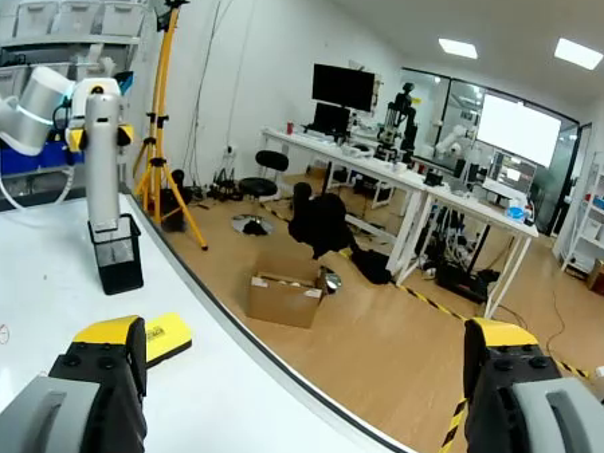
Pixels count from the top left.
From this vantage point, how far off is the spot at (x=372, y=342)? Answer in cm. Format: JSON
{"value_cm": 141.4}
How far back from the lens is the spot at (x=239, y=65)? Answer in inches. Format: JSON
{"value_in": 100.1}
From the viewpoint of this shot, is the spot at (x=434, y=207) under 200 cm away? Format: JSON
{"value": false}
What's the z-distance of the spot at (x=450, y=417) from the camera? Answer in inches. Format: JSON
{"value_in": 37.9}
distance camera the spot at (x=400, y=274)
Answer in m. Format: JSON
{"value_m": 1.959}
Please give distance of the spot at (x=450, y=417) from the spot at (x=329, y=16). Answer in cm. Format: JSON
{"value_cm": 432.8}
